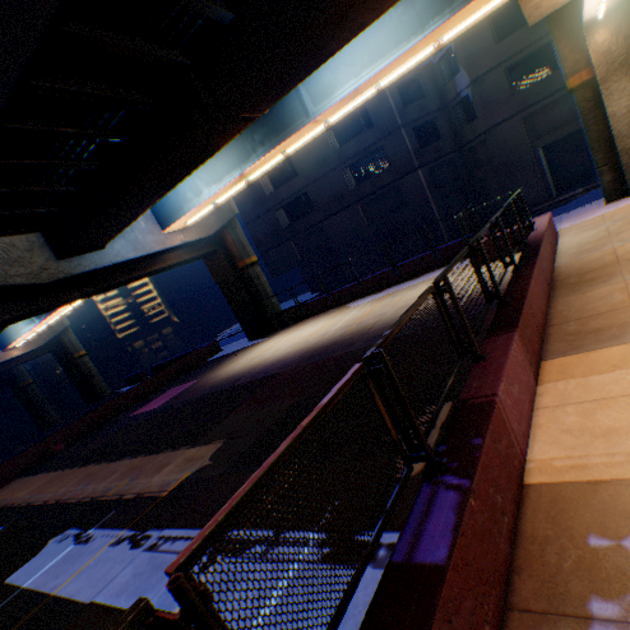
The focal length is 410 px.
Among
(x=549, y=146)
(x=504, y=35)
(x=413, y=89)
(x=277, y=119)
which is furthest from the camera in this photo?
(x=413, y=89)

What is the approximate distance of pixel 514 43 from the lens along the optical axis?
24.3 metres

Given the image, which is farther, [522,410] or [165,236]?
[165,236]

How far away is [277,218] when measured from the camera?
3736 cm

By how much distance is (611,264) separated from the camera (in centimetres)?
926

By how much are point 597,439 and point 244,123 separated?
41.0 ft

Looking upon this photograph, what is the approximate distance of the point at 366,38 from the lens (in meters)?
14.0

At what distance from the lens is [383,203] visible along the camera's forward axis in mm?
32118

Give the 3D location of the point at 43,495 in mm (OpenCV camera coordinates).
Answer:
(-9314, 6305, 14594)

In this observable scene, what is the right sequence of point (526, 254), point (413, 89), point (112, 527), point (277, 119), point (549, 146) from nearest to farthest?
point (112, 527)
point (526, 254)
point (277, 119)
point (549, 146)
point (413, 89)

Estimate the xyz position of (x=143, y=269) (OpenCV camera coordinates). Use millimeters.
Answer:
(-8786, -2252, 22334)

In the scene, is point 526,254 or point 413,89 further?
point 413,89

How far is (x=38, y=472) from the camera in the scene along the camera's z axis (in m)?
19.3

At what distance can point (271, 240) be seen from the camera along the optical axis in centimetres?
3858

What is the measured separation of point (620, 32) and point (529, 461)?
16547 millimetres

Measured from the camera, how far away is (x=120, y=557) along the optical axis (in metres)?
7.29

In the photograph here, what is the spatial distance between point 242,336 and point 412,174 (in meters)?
20.5

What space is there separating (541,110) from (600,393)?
86.4ft

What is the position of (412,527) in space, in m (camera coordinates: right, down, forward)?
(0.79, 1.71, 3.11)

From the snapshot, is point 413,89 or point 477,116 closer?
point 477,116

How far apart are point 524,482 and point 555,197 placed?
28099mm

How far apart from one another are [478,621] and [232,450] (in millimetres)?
7738

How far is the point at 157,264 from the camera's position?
23.0 metres
